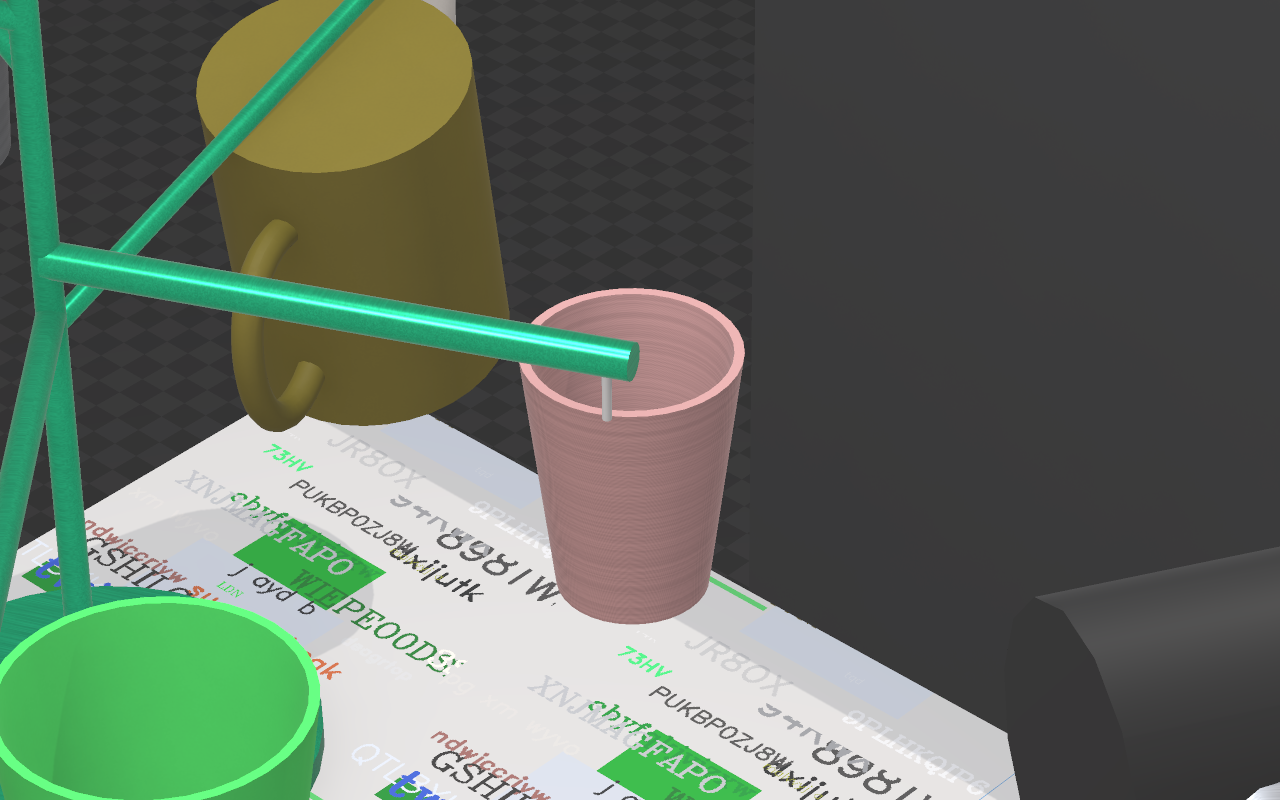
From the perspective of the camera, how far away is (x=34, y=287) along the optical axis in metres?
1.390

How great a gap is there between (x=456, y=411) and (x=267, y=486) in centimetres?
124.7

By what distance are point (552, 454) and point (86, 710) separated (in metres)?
0.160

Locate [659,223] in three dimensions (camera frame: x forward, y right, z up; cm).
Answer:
(302.9, 1.2, 11.3)

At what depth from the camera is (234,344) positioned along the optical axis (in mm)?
1446

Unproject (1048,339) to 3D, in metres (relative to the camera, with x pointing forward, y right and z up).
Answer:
(1.767, 0.152, 0.023)

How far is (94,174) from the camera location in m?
3.080

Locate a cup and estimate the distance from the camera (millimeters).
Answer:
[636,465], 1364 millimeters

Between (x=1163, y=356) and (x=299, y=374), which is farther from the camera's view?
(x=1163, y=356)

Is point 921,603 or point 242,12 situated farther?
point 242,12

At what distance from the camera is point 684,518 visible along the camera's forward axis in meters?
1.385

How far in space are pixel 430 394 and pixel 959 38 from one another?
1.040ft

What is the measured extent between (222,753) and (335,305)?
0.439 ft

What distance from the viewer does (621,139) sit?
122.51 inches

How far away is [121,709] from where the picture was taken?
1.315 m

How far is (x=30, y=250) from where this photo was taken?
138.3 centimetres

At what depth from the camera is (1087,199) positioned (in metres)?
1.719

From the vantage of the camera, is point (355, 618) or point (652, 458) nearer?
point (652, 458)
